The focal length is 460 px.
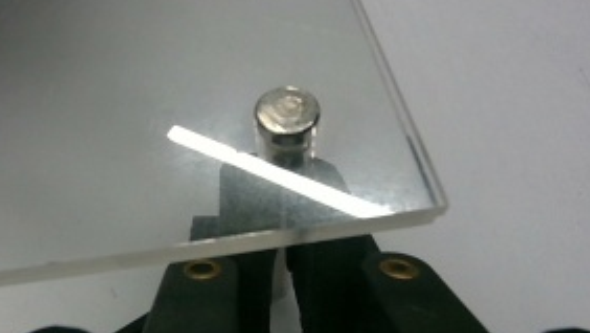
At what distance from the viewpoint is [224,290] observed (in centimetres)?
6.5

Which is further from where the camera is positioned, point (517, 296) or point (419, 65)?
point (419, 65)

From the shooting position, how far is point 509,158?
0.527ft

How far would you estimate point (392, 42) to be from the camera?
18.5 cm

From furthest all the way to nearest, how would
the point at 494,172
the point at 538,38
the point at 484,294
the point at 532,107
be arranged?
1. the point at 538,38
2. the point at 532,107
3. the point at 494,172
4. the point at 484,294

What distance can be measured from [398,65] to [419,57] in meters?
0.011

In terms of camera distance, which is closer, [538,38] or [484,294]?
[484,294]

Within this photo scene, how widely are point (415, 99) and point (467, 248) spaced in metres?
0.057

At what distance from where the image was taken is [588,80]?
0.631 ft

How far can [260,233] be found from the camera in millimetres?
79

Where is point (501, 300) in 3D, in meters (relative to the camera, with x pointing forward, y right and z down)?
(0.130, 0.055, 0.036)

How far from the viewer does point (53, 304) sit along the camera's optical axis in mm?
85

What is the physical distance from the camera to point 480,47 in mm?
193

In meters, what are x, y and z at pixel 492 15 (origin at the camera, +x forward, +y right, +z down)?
(0.206, 0.083, -0.064)

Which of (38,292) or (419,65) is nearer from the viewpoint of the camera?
(38,292)

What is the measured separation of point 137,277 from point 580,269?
12.4 centimetres

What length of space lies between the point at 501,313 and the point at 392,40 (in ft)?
0.350

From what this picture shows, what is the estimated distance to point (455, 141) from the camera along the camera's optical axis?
161 mm

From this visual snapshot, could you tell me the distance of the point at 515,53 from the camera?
194 mm

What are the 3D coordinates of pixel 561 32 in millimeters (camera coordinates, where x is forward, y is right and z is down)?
(207, 111, -57)

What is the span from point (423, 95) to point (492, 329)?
0.083m

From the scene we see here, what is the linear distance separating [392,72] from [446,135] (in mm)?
32

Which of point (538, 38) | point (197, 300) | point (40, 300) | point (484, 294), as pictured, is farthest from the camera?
point (538, 38)
